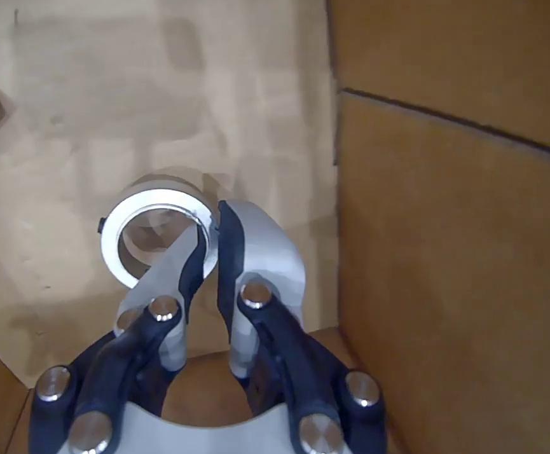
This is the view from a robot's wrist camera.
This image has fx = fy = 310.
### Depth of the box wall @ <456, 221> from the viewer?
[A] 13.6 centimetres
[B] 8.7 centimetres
[B]

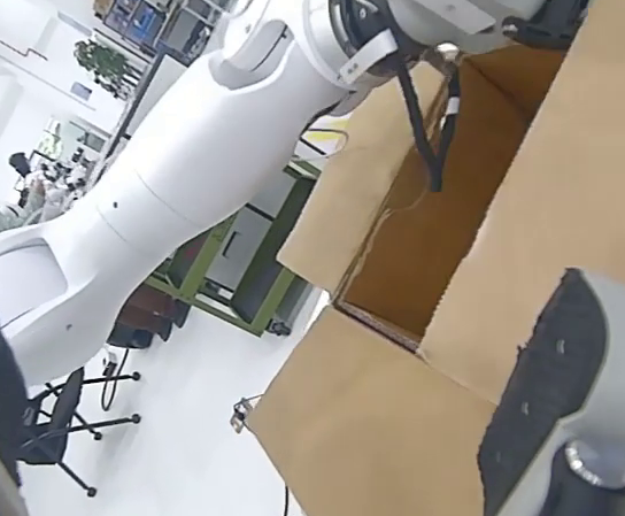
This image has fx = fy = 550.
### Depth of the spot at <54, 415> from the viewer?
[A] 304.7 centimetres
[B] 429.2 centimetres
[A]

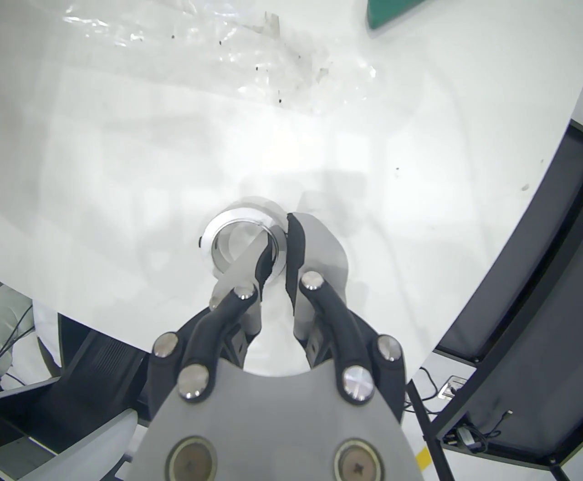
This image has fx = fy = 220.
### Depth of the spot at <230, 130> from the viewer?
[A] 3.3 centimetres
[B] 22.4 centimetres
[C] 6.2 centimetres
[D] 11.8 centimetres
[D]

